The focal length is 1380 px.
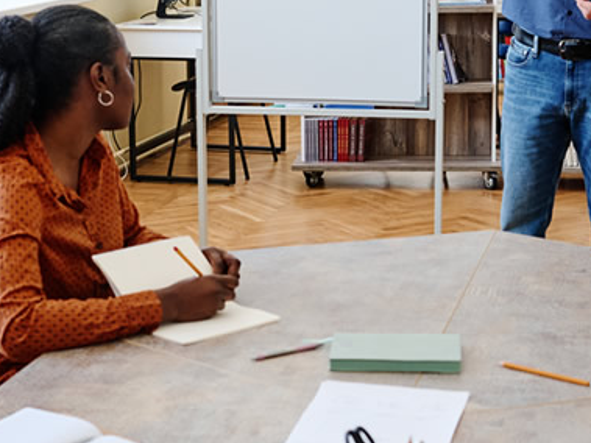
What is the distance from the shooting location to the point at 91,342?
2.25 m

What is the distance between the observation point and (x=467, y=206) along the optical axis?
6.46 metres

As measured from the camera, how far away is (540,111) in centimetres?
385

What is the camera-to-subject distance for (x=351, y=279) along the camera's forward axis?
103 inches

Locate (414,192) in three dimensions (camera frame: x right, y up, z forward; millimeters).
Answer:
(582, 142, 6801)

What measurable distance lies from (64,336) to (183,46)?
4588mm

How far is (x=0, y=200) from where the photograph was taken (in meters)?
2.29

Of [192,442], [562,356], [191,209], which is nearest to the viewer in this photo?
[192,442]

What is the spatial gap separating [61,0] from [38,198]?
170 inches

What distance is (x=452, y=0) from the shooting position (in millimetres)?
6631

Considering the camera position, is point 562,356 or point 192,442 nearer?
point 192,442

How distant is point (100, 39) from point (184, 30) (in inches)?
167

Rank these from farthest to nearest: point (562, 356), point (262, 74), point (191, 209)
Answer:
point (191, 209), point (262, 74), point (562, 356)

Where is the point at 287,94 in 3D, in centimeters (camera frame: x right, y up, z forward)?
(-2, 40, 438)

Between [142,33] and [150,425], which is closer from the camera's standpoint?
[150,425]

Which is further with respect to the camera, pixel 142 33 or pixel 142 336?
pixel 142 33

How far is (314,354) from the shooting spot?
7.18 ft

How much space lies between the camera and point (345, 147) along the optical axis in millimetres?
6886

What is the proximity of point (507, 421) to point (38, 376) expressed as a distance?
0.71 m

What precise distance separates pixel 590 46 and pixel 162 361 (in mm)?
2041

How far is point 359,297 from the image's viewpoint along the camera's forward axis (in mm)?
2511

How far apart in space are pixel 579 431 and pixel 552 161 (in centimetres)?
213

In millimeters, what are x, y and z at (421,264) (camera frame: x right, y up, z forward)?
(249, -84, 2736)
